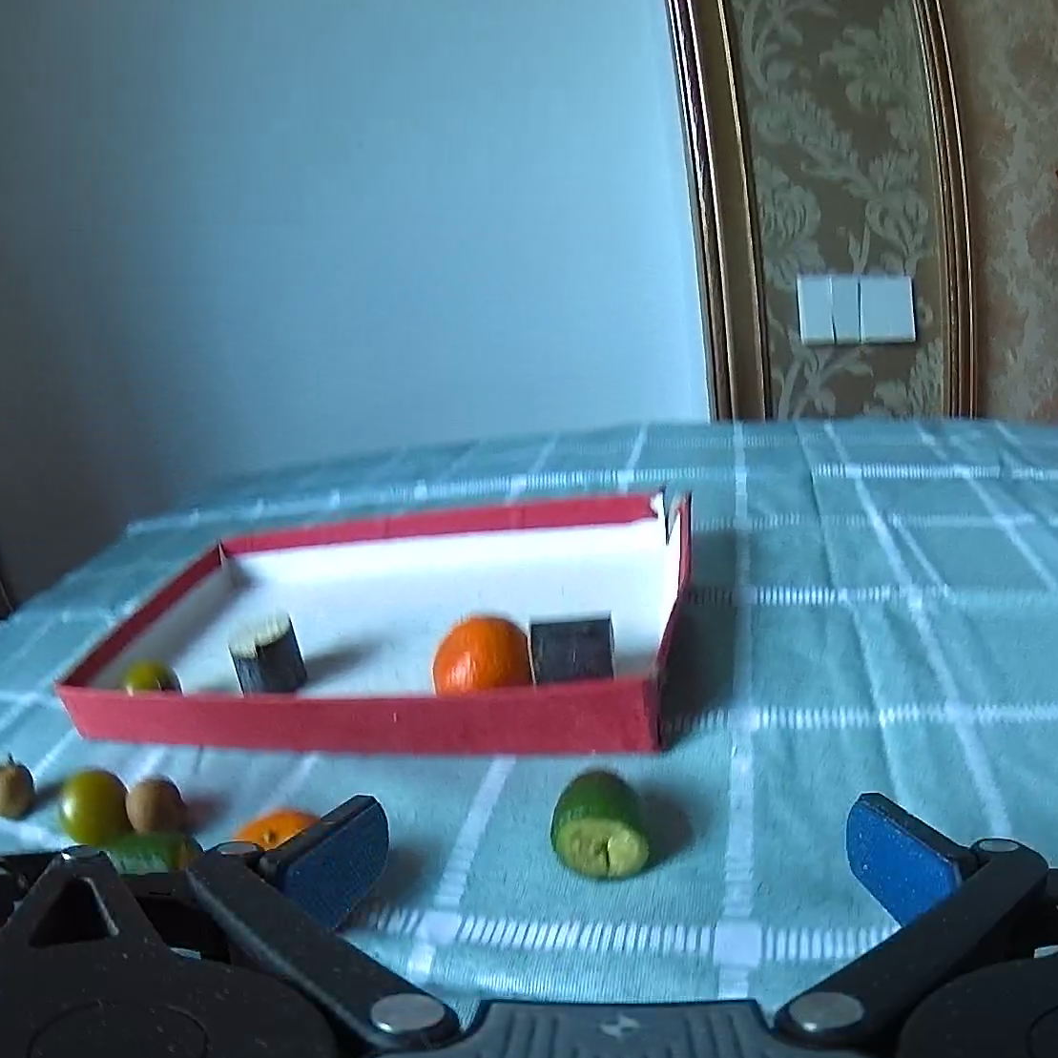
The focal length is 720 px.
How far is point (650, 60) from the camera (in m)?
0.73
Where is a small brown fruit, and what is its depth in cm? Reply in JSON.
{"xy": [156, 807], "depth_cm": 23.5}
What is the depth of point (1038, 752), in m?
0.23
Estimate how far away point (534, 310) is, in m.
0.89
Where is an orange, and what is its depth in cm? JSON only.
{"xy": [485, 653], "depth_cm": 27.9}
